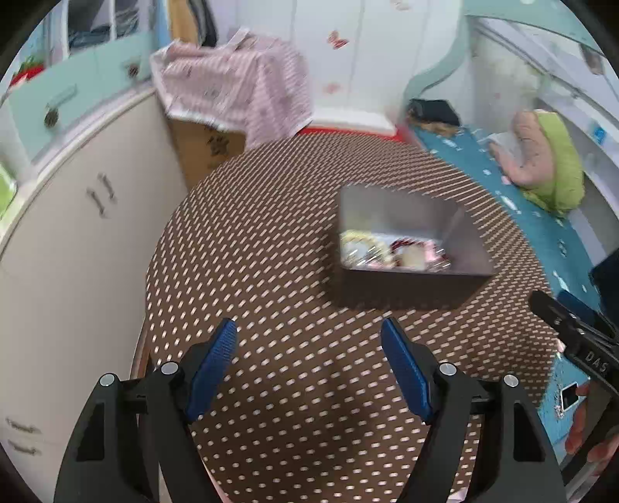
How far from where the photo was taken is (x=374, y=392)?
6.84 inches

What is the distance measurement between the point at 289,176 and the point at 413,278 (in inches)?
9.45

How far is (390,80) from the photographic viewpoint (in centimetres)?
119.8

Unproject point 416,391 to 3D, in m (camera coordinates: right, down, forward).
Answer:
(0.038, 0.047, 0.070)

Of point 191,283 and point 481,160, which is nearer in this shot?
point 191,283

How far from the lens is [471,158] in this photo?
106.6cm

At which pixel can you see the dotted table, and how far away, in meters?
(271,240), 0.264 meters

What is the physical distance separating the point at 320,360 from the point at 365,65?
1668 millimetres

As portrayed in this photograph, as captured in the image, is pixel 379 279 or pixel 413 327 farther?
pixel 413 327

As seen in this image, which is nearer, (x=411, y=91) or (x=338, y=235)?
(x=338, y=235)

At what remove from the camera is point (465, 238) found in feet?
0.718

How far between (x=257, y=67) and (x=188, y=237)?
0.747 meters

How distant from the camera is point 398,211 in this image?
23.9 cm

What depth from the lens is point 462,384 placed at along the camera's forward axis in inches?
2.43

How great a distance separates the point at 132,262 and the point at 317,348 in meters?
0.865

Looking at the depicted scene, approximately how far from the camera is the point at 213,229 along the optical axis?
0.882ft

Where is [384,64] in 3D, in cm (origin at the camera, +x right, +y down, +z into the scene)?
(48.0, -126.1, 110.6)

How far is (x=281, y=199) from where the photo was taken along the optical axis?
0.304m
